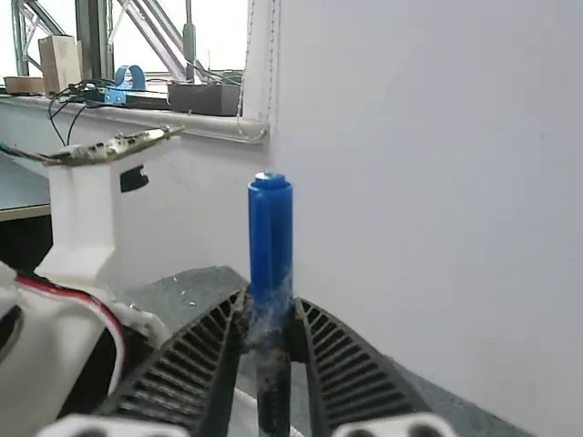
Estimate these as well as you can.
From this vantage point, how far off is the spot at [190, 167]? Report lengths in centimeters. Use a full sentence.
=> Seen from the camera, the spot at [190, 167] lies at a depth of 79.1 centimeters.
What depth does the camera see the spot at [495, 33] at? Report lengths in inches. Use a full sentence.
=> The distance between the lens and the spot at [495, 33] is 15.4 inches.
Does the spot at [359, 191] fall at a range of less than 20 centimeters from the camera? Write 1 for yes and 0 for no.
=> 0
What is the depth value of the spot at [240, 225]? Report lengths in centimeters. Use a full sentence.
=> Along the camera's viewing axis, the spot at [240, 225] is 72.3 centimeters out.
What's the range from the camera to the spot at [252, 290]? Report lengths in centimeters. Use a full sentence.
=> In camera coordinates, the spot at [252, 290] has a depth of 12.0 centimeters.
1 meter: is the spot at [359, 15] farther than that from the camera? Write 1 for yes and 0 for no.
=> 0
